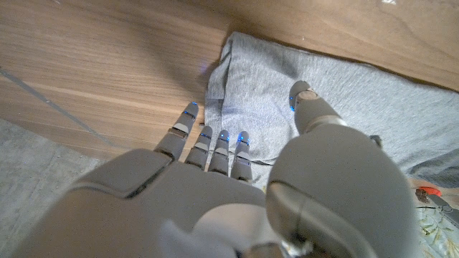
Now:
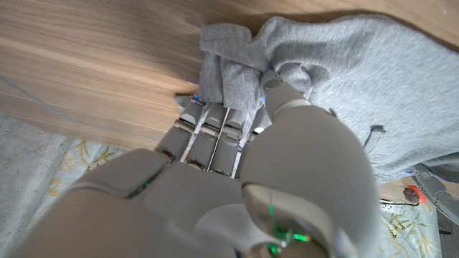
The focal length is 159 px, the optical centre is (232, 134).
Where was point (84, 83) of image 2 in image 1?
[136, 117]
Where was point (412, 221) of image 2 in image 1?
[436, 226]
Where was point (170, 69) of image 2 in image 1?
[205, 105]
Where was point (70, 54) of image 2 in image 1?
[134, 100]
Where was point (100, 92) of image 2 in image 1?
[146, 123]
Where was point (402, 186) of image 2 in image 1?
[413, 188]
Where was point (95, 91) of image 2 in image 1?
[142, 122]
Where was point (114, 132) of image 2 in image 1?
hidden
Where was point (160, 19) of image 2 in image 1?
[205, 79]
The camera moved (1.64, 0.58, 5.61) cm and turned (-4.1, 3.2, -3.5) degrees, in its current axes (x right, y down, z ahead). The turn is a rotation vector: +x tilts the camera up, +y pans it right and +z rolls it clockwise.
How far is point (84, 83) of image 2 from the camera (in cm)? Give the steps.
In image 1: (136, 117)
Lens distortion: small
Corrected for the turn = (136, 117) rotated by (4.1, -3.2, 3.5) degrees = (124, 98)
Parallax in x = 124 − 84 = 40 px
Pixels from centre = 124 − 232 = -108 px
Depth = (focal length × move right − pixels from centre × move ahead) ÷ parallax = (159 × 1.64 − (-108) × 5.61) ÷ 40 = (260.76 − (-605.88)) ÷ 40 = 866.64 ÷ 40 = 21.7 cm
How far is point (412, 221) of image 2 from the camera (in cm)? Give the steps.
In image 1: (436, 226)
Lens distortion: small, but non-square pixels can throw off triangulation
Depth ≈ 77.8 cm
